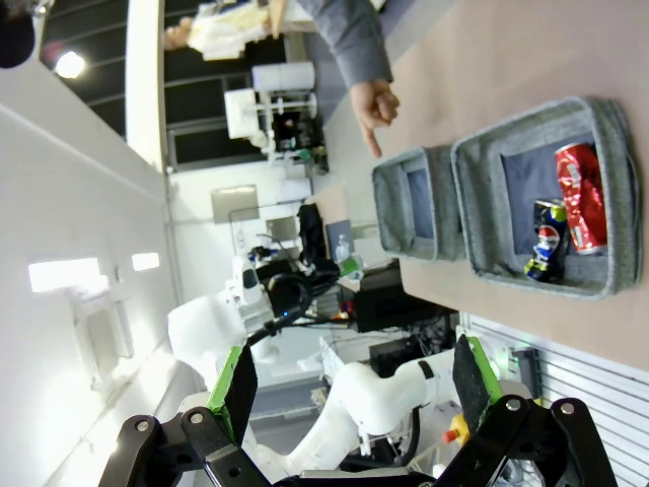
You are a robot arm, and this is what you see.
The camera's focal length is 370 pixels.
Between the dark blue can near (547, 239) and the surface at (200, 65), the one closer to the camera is the dark blue can near (547, 239).
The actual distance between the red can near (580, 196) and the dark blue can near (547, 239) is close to 0.083m.
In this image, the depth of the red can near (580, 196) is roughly 0.351m.
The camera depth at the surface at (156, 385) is 3.526m.
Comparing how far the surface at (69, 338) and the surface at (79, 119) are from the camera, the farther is the surface at (79, 119).
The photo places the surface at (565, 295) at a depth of 0.367m.
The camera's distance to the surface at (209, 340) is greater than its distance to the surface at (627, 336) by 0.211m.
